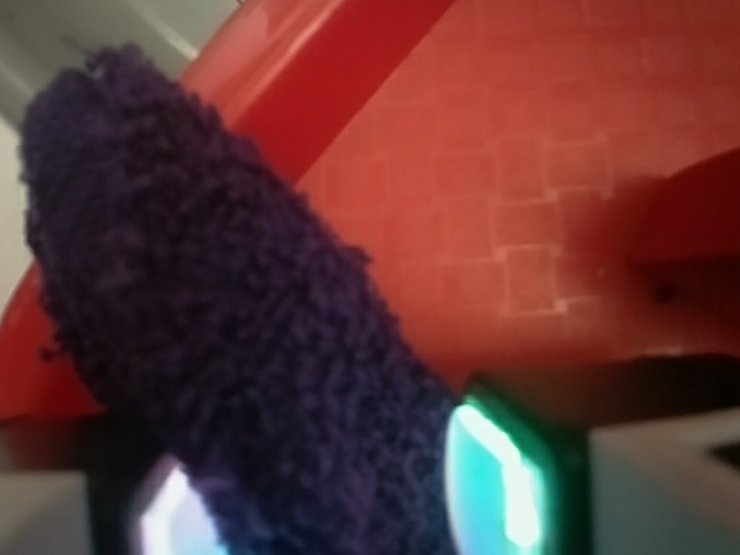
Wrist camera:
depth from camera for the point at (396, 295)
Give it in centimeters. Around 7.0 cm.
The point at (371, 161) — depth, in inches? That's 2.8 in.
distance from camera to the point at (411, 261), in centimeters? The point at (411, 261) sits about 7.0 cm away.
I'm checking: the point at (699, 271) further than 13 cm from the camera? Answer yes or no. no
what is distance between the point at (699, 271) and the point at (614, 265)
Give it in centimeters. 1.3 cm or so.
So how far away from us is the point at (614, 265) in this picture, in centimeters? Somewhere near 7.1 cm.
